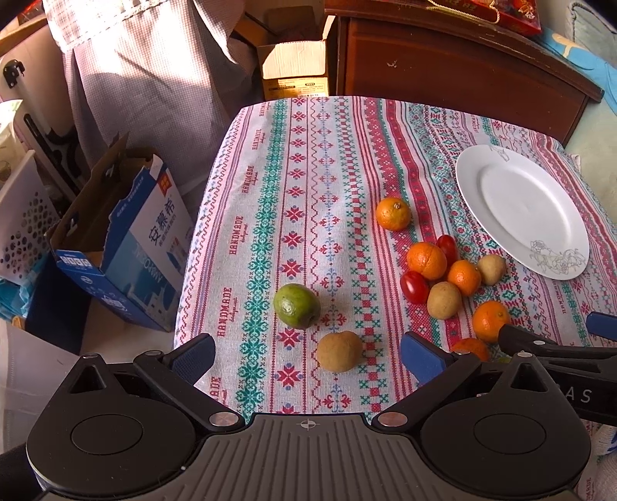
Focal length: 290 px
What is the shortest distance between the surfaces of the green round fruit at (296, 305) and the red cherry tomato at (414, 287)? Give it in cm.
6.7

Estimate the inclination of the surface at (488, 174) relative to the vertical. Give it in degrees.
82

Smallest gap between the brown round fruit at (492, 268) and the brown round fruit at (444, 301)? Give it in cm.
4.0

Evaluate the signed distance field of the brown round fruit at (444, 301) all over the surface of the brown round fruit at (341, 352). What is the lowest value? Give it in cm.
6.2

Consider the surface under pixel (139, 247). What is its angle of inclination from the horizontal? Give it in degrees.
89

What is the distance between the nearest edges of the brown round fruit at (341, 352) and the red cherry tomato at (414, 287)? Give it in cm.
5.7

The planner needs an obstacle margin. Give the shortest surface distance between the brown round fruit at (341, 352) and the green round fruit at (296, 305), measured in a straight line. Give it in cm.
1.4

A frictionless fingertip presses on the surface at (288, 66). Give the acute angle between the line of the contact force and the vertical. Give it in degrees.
82

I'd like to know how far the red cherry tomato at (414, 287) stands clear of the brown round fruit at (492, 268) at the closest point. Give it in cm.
5.4

